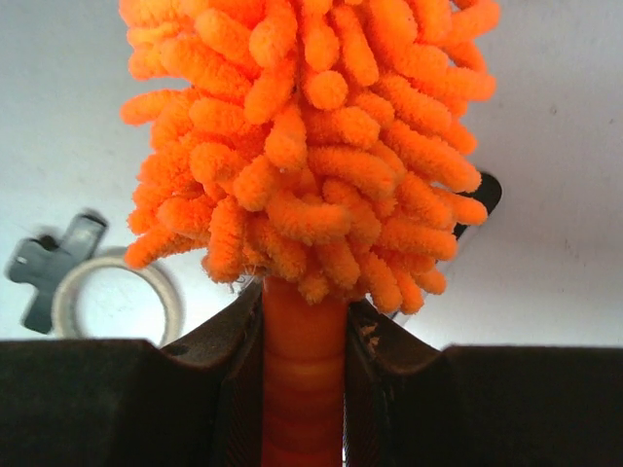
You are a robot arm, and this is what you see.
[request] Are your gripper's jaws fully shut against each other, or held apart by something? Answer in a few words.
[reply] Held apart by something
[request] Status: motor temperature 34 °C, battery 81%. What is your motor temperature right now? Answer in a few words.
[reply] 34 °C
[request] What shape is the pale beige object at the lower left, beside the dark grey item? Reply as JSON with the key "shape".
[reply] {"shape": "ring"}
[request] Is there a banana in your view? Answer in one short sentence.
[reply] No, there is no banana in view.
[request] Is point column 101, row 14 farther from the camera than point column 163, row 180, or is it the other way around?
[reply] Point column 101, row 14.
